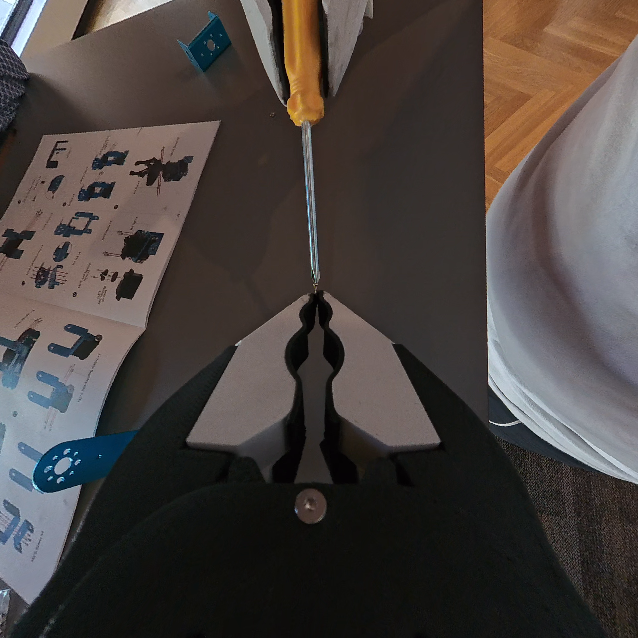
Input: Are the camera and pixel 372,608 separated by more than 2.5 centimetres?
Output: yes
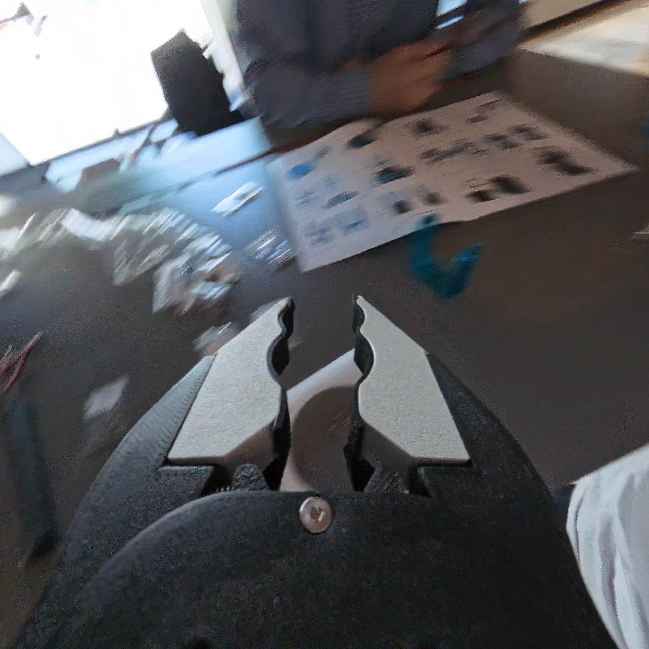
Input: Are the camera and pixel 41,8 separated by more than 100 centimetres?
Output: yes
